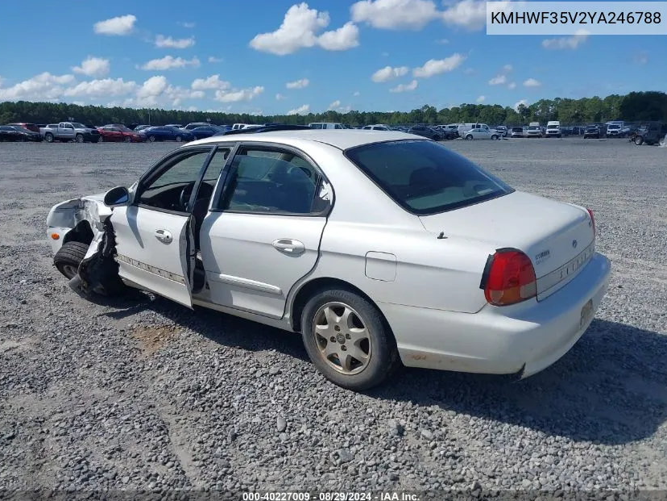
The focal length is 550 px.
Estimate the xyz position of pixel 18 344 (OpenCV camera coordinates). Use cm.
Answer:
(-259, 77, 454)

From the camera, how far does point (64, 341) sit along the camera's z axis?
4566 millimetres

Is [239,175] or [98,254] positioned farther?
[98,254]

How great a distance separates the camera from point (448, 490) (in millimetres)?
2723

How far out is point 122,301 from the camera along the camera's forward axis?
216 inches

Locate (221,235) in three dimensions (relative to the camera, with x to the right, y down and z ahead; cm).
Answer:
(-83, -11, 405)

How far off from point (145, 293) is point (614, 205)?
9.14 m

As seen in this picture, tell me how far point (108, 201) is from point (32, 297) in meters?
1.61

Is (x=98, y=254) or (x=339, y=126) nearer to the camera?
(x=98, y=254)

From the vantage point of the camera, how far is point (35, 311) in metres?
5.25

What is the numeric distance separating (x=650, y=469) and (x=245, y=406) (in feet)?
7.53

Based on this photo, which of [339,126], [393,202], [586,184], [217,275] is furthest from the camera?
[339,126]

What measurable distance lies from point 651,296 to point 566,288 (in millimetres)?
2489

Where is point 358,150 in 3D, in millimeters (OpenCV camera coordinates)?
(179, -706, 3884)

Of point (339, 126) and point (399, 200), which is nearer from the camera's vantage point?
point (399, 200)

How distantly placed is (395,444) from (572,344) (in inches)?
50.0

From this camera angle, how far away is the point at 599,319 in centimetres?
468

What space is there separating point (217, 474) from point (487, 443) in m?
1.49

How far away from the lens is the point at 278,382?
3.81 metres

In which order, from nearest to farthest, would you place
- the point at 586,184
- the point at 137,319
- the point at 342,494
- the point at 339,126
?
the point at 342,494 → the point at 137,319 → the point at 586,184 → the point at 339,126

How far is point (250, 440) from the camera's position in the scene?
3.16 metres

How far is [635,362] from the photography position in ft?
12.9

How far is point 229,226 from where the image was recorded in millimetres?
4025
